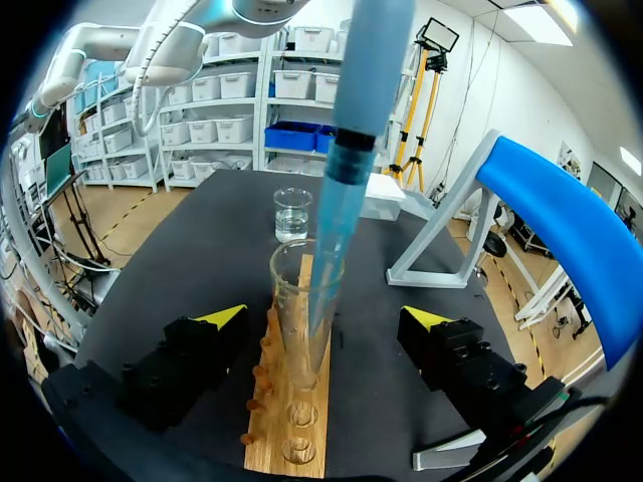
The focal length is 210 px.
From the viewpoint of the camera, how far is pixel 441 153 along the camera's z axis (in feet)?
6.749

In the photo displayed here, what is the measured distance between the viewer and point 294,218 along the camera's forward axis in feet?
1.106

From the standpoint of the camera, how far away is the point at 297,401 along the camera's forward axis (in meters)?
0.114

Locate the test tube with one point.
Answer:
(293,330)

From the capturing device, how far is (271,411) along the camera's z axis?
0.484 feet

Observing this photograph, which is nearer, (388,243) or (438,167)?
(388,243)

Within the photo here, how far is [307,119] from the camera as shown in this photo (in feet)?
6.430

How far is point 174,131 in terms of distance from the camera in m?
1.495

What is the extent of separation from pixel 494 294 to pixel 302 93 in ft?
7.443

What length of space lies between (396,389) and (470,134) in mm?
2731

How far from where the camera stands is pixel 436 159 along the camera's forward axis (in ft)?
6.921

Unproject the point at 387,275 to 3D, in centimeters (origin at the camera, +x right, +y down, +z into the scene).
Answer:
(10.2, 6.8, 33.8)

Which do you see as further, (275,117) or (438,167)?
(438,167)

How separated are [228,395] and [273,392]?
0.184 ft

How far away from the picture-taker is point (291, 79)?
126.2cm

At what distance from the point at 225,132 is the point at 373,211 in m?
1.711

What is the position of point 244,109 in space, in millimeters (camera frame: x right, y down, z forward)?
(-847, -1304, 1821)

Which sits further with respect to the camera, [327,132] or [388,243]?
[327,132]
